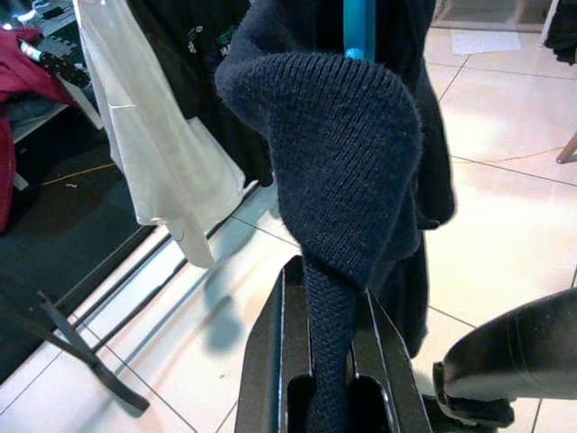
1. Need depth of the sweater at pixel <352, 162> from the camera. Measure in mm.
Estimated at 67mm.
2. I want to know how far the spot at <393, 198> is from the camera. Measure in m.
0.070m or so.
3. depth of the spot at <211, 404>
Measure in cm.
Maybe 86.6cm.
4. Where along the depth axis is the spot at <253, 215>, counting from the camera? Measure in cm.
121.2cm from the camera.
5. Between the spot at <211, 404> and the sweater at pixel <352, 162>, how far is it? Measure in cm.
That's roughly 94.0cm.
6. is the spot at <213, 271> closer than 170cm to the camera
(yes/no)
Yes.
